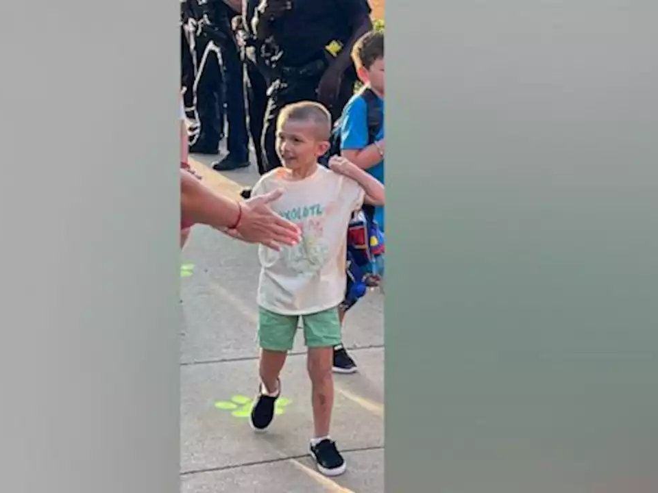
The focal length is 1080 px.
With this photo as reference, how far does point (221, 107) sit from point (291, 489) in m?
5.79

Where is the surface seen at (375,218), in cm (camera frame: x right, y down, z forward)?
(19, -11, 447)

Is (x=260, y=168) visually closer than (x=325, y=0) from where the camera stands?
No

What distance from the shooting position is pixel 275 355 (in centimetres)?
382

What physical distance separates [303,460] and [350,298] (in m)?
0.85

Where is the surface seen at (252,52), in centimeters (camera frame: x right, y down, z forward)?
(-42, -107, 595)

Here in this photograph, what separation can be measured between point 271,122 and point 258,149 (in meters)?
0.91

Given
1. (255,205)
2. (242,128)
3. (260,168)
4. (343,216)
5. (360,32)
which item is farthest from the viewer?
(242,128)

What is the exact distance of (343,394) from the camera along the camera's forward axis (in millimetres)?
4423

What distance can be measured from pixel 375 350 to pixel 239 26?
2529 millimetres

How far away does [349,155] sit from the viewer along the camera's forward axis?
4.29m

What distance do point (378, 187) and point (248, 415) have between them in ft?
3.61

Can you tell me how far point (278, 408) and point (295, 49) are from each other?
1918mm

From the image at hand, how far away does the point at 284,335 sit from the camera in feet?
12.3

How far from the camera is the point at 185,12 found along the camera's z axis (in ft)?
27.6

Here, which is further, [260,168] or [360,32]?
[260,168]

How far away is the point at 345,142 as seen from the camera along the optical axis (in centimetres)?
431

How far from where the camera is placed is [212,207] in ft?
9.06

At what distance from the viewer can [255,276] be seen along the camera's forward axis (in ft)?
19.9

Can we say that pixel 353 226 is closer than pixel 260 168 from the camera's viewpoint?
Yes

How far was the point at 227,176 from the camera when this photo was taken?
812cm

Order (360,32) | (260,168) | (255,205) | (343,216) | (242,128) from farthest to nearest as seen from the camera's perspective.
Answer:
1. (242,128)
2. (260,168)
3. (360,32)
4. (343,216)
5. (255,205)

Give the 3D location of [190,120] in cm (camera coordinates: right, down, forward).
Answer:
(-124, -113, 968)
